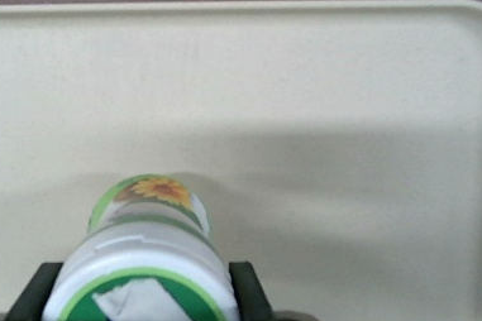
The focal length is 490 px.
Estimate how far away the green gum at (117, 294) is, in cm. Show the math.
Physical span ≈ 4.7 cm
Opposite edges: (49, 294), (233, 294)
Span in pixels = 233 - 49 = 184 px
Distance from the camera = focal length × physical span / span in pixels = 490 × 4.7 / 184 = 12.5 cm
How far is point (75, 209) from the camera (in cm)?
24.1
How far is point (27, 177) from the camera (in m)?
0.240
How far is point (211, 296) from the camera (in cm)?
12.3
